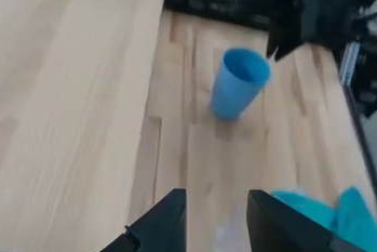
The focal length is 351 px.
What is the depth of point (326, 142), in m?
0.615
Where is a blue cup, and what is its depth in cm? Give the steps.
Position in the image: (240, 83)
Endpoints: (227, 121), (252, 50)
Size in pixels = √((252 - 227)² + (121 - 50)²) = 75 px
Physical size ≈ 11.8 cm
Depth = focal length · physical size / size in pixels = 351 · 11.8 / 75 = 55.2 cm
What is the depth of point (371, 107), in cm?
91.1
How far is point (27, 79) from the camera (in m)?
0.352
